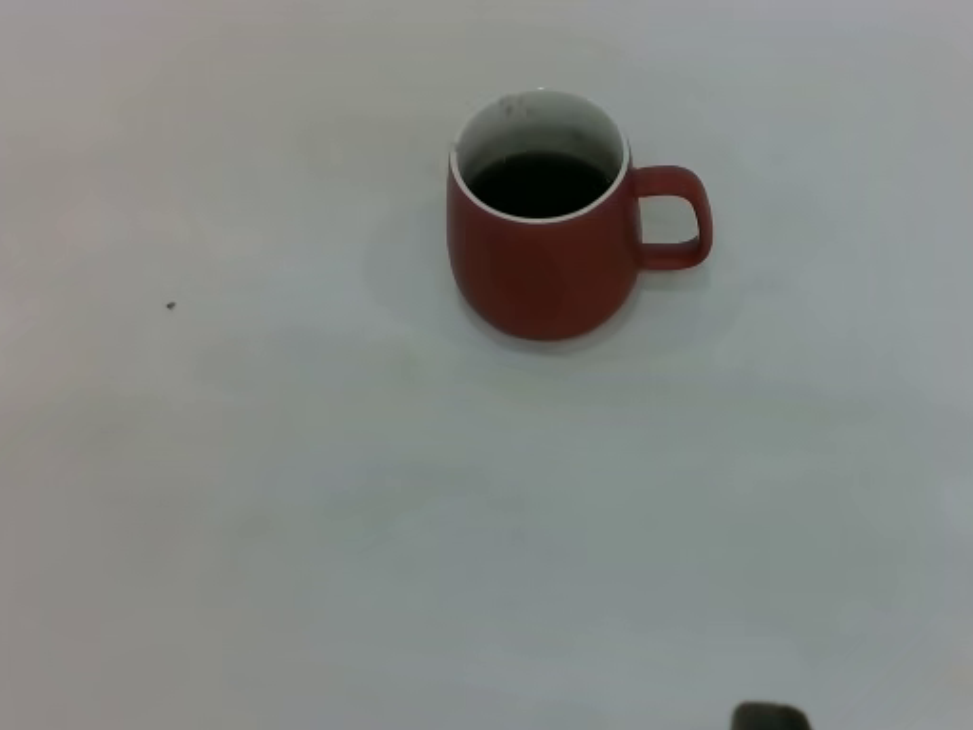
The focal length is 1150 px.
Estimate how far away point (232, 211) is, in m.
0.620
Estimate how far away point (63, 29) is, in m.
0.682
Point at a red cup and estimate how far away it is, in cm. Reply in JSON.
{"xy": [546, 240], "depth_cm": 50.4}
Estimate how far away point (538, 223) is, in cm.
49.4
